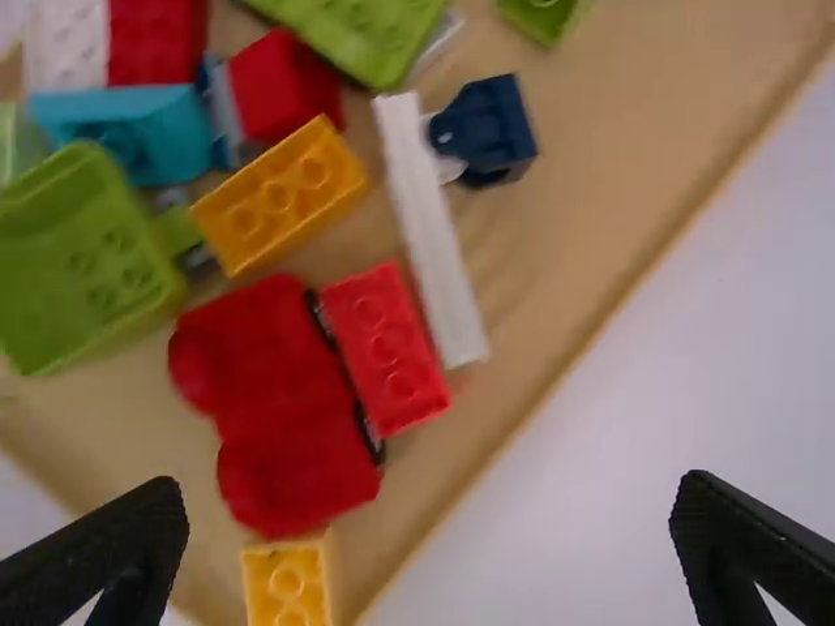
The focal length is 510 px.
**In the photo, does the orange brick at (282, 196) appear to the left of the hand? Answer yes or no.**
Yes

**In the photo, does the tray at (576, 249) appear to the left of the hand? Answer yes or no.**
No

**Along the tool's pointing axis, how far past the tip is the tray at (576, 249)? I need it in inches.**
Roughly 5.2 in.

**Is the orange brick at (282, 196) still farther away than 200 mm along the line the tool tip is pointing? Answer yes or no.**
No

